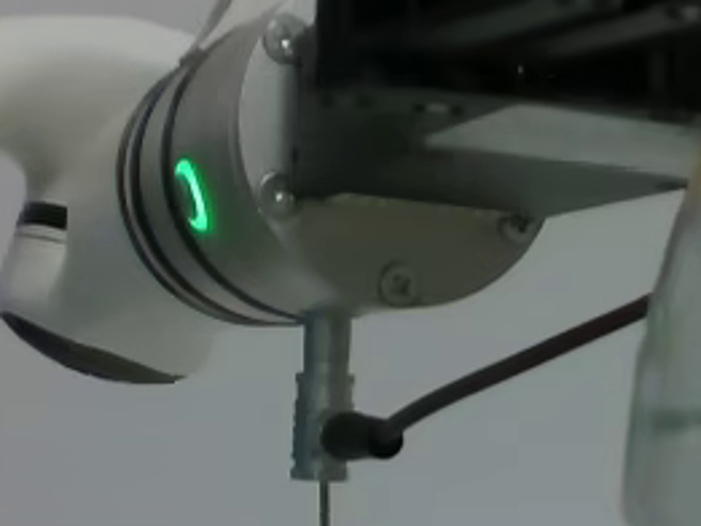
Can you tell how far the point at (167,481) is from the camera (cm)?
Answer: 72.1 centimeters.
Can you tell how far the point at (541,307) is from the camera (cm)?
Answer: 71.8 centimeters.
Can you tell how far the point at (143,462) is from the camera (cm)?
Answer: 71.9 centimeters.
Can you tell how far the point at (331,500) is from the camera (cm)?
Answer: 72.6 centimeters.
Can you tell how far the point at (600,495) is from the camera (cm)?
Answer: 73.2 centimeters.
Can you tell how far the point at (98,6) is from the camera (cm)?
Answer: 69.2 centimeters.
